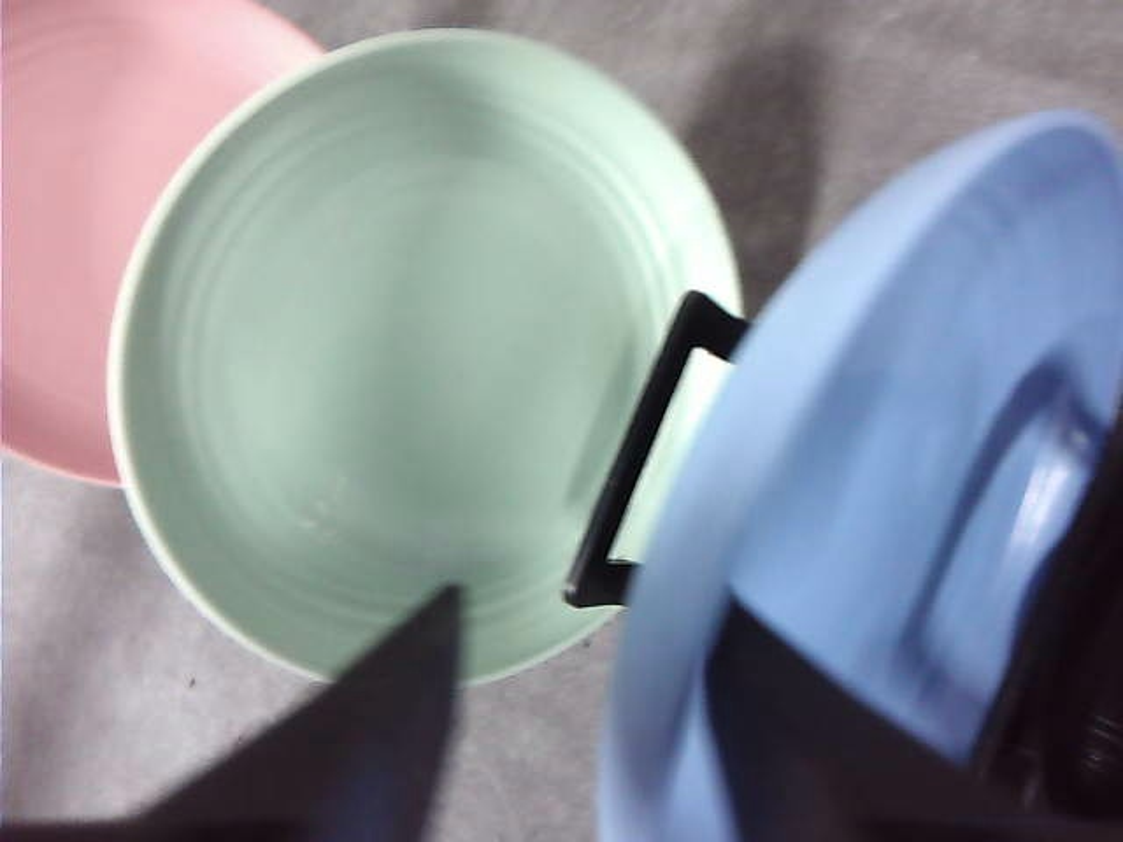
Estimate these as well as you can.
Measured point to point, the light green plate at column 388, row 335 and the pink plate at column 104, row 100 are 6.9 inches apart.
